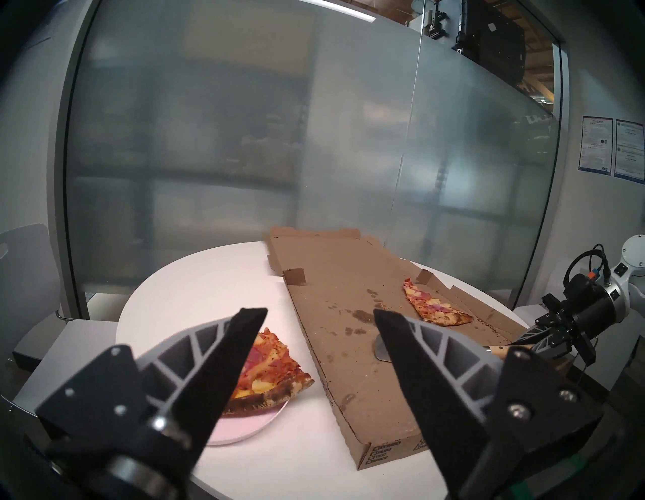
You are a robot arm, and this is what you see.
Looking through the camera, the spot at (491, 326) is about 50.1 centimeters away.
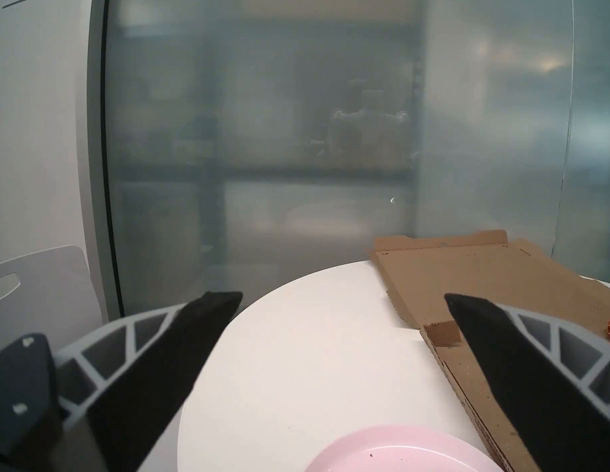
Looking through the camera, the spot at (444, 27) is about 76.6 centimeters away.
